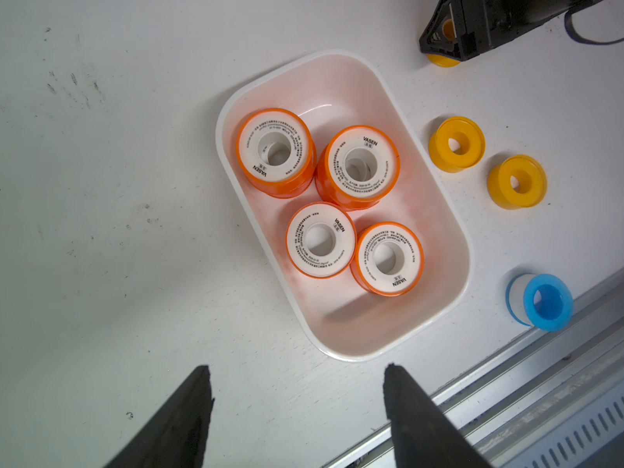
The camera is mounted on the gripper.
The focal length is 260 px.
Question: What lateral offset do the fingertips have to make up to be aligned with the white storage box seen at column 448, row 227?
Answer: Right by 5.1 inches.

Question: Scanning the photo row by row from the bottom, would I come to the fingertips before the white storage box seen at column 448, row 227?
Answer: Yes.

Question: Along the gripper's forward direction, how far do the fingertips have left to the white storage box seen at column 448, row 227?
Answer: About 6.1 inches.

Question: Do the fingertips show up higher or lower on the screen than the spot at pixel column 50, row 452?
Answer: Higher.

